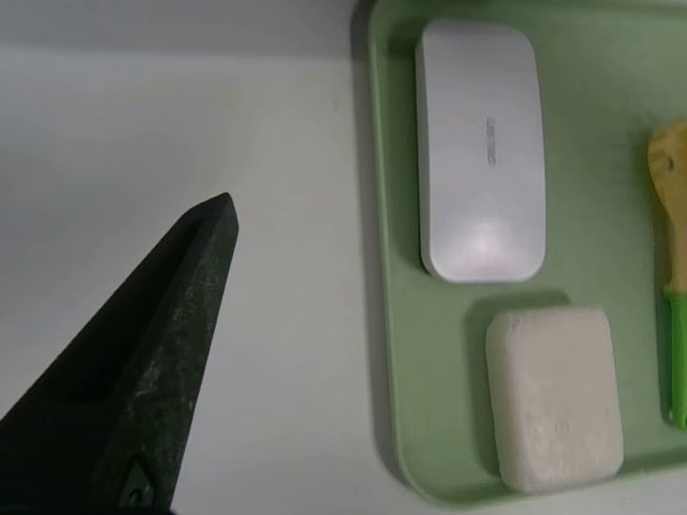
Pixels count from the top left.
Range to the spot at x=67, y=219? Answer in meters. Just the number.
0.279
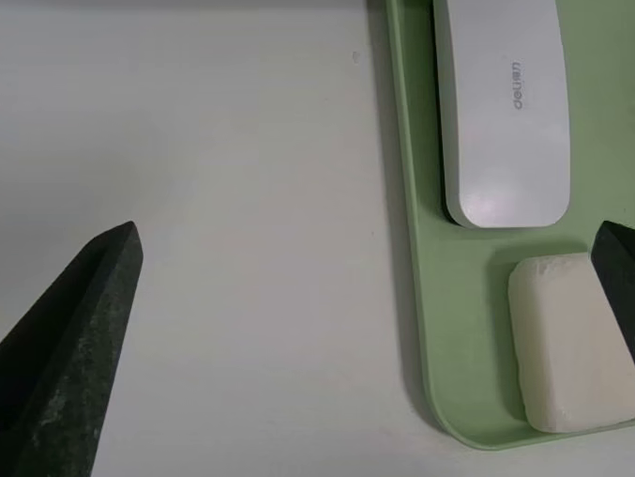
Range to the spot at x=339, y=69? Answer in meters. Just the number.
0.307
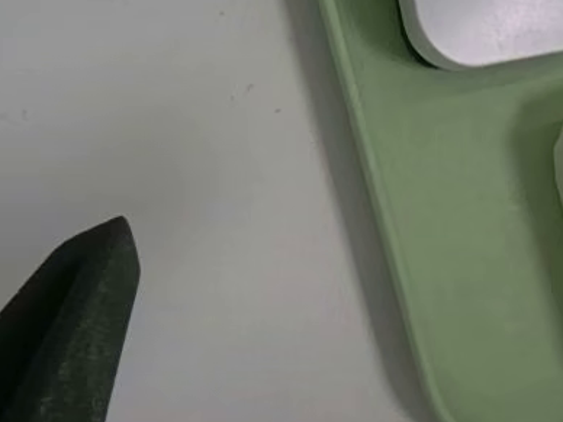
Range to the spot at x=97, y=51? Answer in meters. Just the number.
0.244
